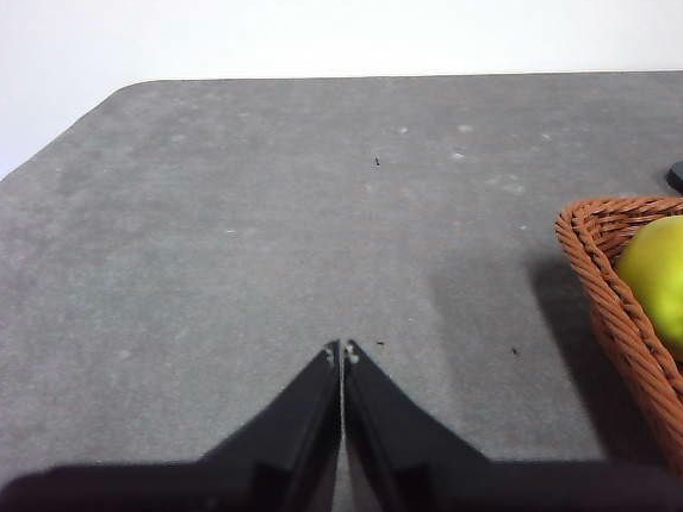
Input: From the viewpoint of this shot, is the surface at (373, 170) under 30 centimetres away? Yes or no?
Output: no
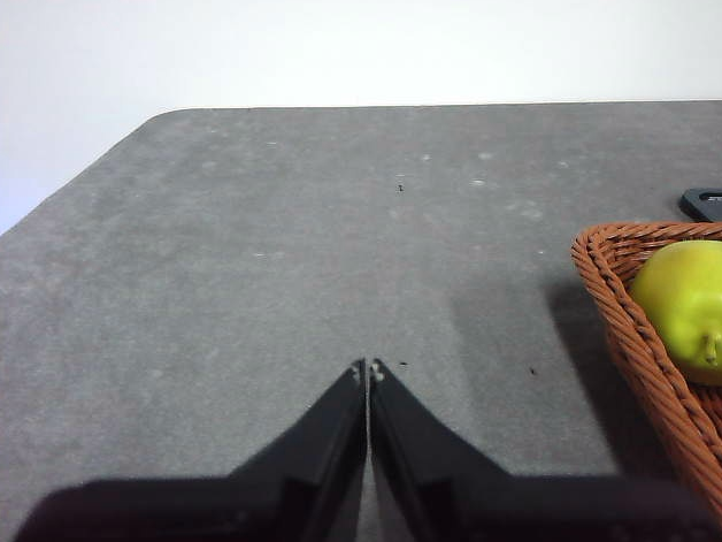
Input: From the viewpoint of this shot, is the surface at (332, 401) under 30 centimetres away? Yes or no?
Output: yes
